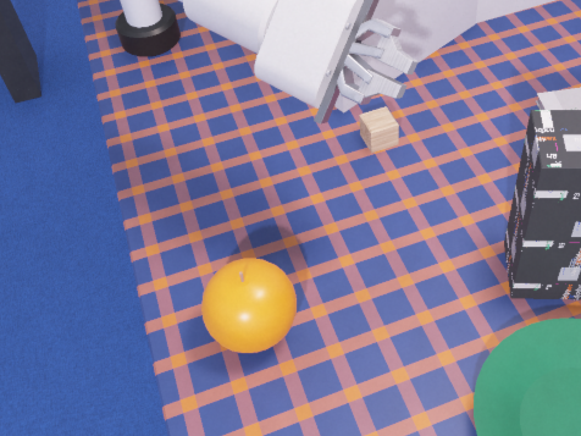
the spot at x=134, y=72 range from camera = 834 millimetres
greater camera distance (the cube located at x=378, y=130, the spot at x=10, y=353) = The spot at x=10, y=353
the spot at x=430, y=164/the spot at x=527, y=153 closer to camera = The spot at x=527, y=153
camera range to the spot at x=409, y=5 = 719 millimetres
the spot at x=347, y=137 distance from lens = 729 millimetres
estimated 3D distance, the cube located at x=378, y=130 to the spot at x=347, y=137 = 50 millimetres
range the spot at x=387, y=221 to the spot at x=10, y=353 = 1301 millimetres
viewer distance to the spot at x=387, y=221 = 651 millimetres
